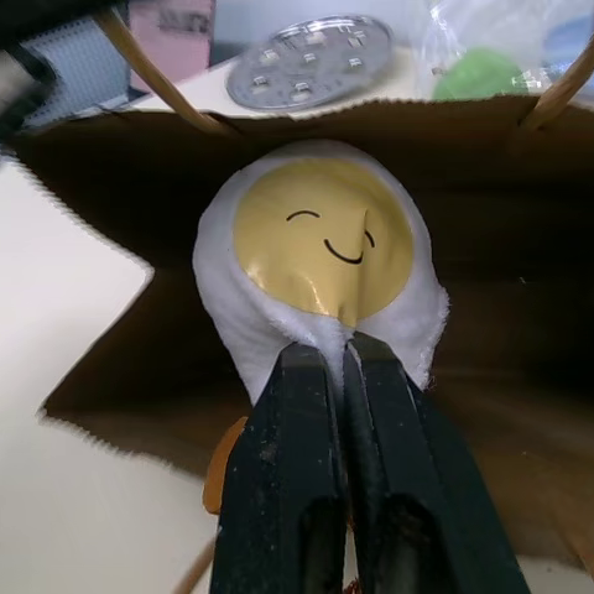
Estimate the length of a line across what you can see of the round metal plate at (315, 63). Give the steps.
True size ≈ 21.2 cm
Edges: (226, 84), (394, 45)
Size in pixels = √((394 − 226)² + (84 − 45)²) = 172 px
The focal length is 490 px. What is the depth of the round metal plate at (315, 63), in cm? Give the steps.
Distance from the camera = focal length × true size / size in pixels = 490 × 21.2 / 172 = 60.4 cm
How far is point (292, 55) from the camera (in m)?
0.635
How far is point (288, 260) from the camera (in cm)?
10.6
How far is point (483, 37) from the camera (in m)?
0.432
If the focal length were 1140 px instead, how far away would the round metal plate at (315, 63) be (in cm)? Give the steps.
Distance from the camera = focal length × true size / size in pixels = 1140 × 21.2 / 172 = 140.5 cm
